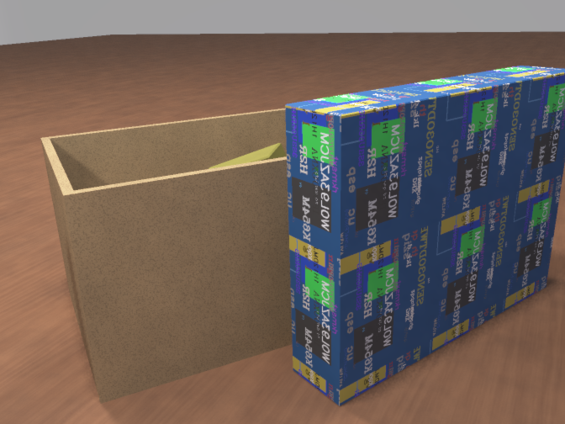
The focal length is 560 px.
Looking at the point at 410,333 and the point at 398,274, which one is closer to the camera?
the point at 398,274

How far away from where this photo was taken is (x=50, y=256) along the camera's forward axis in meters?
0.69

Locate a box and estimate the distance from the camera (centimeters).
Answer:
(419, 215), 41.8 centimeters

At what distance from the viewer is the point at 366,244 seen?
0.39 meters

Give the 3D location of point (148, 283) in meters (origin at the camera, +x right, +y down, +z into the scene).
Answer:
(-0.100, 0.054, 0.420)

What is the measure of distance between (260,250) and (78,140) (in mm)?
230

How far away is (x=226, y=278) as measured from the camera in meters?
0.45

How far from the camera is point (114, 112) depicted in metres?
1.62

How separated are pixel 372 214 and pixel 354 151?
0.05 m

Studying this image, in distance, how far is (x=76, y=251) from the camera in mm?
388

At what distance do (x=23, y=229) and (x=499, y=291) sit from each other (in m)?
0.62

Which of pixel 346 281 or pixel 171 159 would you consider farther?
pixel 171 159

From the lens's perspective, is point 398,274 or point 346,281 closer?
point 346,281

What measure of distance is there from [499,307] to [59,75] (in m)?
2.48

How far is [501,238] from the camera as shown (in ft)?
1.64

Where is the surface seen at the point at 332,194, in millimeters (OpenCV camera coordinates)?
(33, -11, 368)

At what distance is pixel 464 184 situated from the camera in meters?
0.44

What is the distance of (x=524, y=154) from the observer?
485mm
